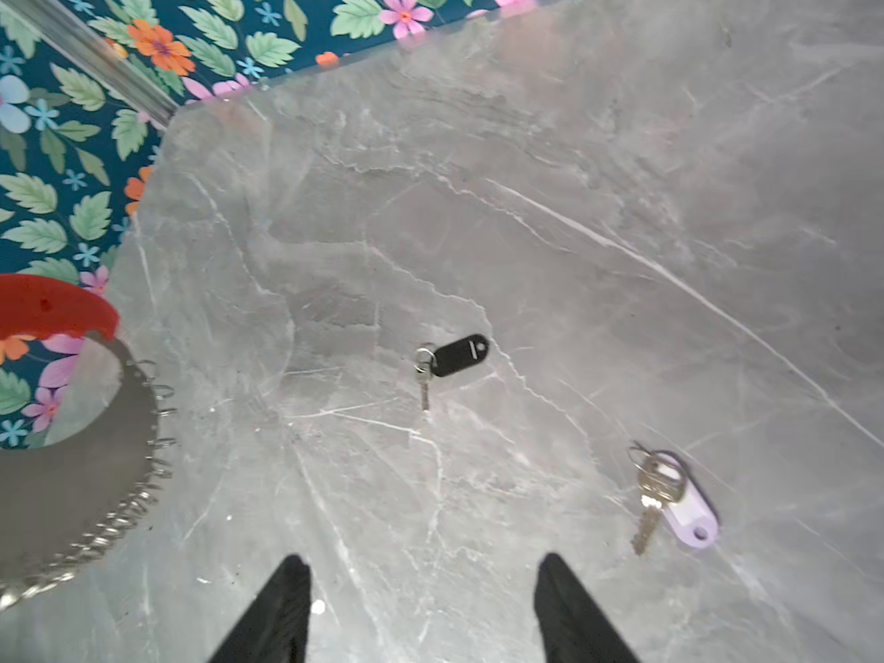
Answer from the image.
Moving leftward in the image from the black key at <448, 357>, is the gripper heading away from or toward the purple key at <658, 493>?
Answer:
Away from.
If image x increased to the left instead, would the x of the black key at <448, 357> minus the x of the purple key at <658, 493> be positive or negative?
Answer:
Positive.
